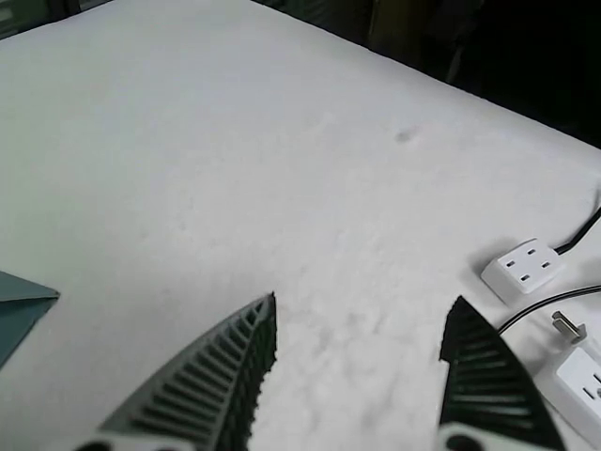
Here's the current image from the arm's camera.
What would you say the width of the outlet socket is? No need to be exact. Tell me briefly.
About 3 centimeters across.
